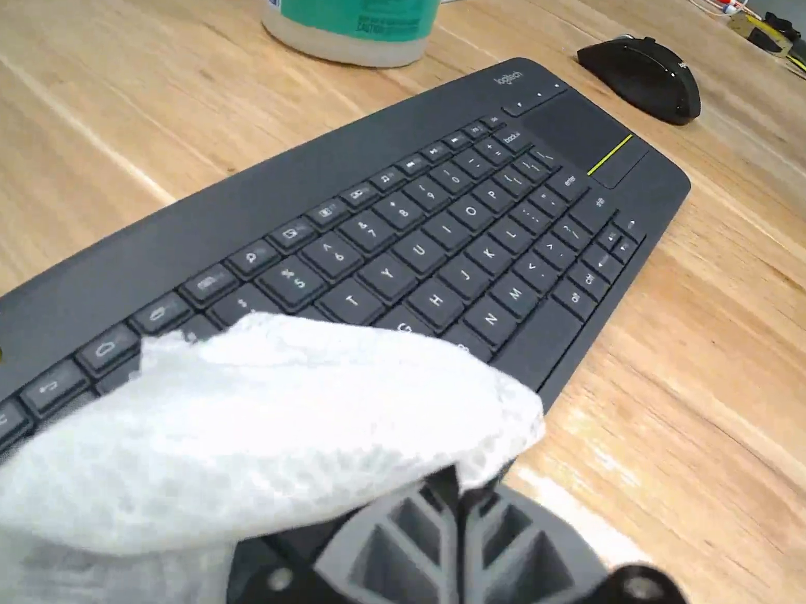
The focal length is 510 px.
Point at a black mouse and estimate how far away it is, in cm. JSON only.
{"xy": [639, 68], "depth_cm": 36.5}
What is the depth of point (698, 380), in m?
0.216
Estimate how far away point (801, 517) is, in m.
0.187
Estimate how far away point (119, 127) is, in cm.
20.1
